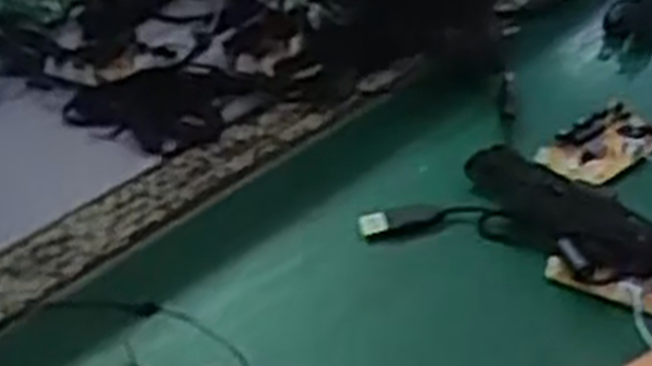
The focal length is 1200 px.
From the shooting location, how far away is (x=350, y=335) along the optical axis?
0.635 m

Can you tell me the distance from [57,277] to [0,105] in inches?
7.44

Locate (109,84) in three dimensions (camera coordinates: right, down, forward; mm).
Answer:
(-138, -64, 799)

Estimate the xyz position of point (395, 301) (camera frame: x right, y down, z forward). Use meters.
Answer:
(0.038, 0.064, 0.647)

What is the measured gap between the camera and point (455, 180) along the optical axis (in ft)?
2.388

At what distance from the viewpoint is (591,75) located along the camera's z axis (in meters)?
0.779

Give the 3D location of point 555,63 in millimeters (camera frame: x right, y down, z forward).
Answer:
(154, -81, 796)

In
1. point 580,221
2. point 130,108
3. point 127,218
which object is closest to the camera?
point 580,221

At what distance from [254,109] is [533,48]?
19.6 cm

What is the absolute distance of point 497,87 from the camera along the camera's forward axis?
0.778 metres

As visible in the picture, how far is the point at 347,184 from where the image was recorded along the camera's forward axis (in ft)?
2.429

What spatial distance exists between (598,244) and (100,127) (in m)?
0.332

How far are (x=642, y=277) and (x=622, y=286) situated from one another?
0.041 feet

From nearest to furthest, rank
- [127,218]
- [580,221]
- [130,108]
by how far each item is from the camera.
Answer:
1. [580,221]
2. [127,218]
3. [130,108]

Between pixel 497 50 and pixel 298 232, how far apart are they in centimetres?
22.1

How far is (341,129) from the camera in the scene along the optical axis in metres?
0.763

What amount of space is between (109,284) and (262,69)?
20.0cm

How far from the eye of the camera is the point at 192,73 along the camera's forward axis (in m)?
0.800

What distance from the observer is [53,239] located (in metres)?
0.693

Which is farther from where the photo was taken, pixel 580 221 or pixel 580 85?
pixel 580 85

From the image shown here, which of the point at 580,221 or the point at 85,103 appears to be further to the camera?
the point at 85,103

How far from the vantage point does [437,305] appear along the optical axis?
648 mm
